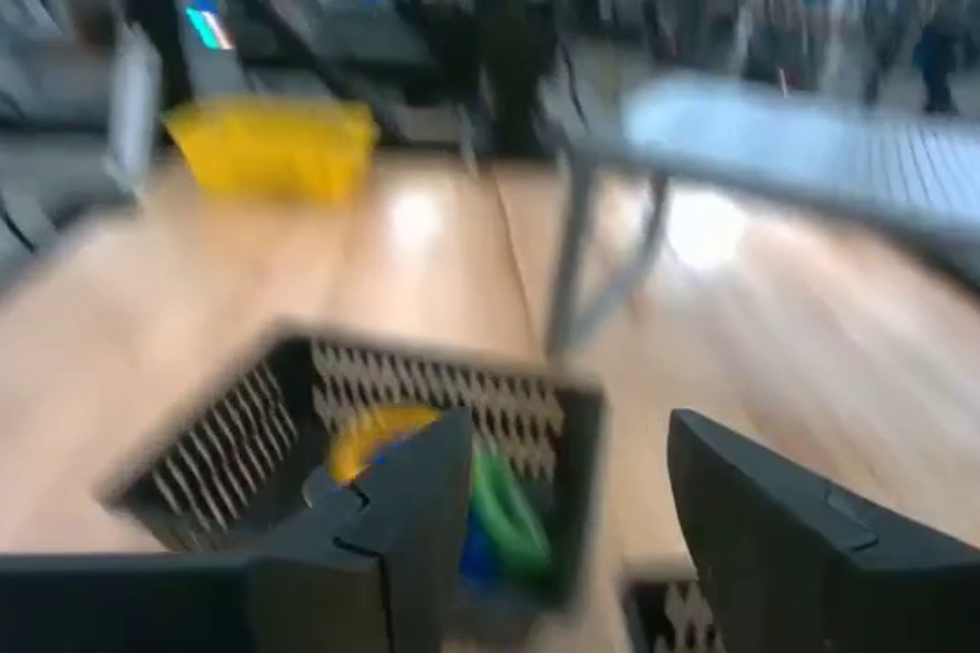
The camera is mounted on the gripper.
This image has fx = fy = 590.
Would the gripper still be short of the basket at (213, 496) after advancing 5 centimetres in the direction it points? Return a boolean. True
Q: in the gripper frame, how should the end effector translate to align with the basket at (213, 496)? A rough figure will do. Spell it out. Left by thirteen centimetres and down by eight centimetres.
